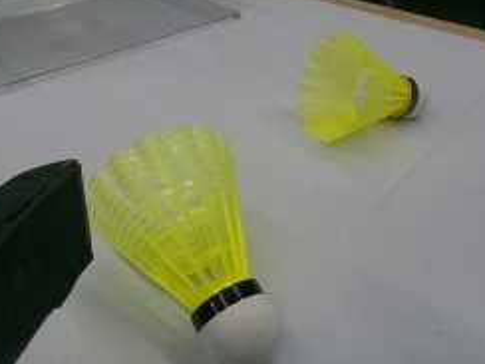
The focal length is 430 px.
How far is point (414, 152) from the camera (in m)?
0.257
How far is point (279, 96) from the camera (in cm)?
30.7
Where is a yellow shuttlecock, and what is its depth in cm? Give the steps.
Pixel: (160, 195)
Edge pixels: (146, 135), (205, 348)
Span in the image = sqrt((205 - 146)^2 + (348 - 135)^2) = 221 px
Actual span: about 7.4 cm
Distance from the camera = focal length * actual span / span in the image = 430 * 7.4 / 221 = 14.4 cm
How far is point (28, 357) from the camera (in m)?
0.149
